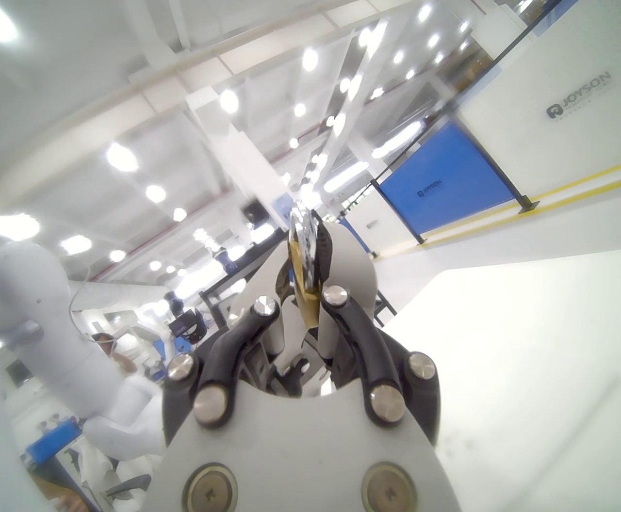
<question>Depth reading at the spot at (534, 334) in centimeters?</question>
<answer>approx. 31.8 centimetres</answer>
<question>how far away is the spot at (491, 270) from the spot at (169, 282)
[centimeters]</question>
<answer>approx. 674.3 centimetres</answer>
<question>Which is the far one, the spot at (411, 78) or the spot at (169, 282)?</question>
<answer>the spot at (169, 282)</answer>
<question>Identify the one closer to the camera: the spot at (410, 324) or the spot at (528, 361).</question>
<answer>the spot at (528, 361)</answer>
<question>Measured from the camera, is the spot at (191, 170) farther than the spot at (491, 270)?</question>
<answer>yes</answer>
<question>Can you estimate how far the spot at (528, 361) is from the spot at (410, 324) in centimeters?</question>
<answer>approx. 29.3 centimetres</answer>
